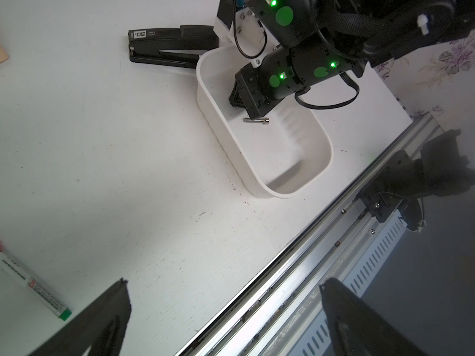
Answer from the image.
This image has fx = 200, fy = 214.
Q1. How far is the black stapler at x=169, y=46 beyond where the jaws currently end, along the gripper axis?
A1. Roughly 320 mm.

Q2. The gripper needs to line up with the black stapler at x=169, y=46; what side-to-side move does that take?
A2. Best guess: 98 mm left.

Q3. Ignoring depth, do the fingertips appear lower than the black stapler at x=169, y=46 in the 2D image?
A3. Yes.

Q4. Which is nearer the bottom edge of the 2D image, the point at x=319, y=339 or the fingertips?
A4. The point at x=319, y=339 is closer to the bottom edge than the fingertips.

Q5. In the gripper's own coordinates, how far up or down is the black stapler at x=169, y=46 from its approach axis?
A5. You'd move 118 mm up.

